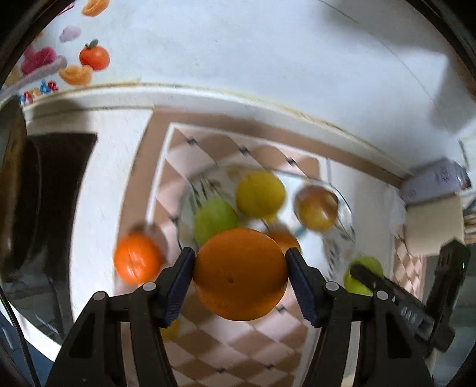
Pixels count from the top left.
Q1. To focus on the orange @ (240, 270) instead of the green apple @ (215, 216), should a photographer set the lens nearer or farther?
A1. Nearer

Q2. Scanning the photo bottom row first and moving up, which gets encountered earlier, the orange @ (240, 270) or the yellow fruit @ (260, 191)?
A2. The orange

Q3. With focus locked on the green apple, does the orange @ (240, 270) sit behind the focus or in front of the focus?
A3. In front of the focus

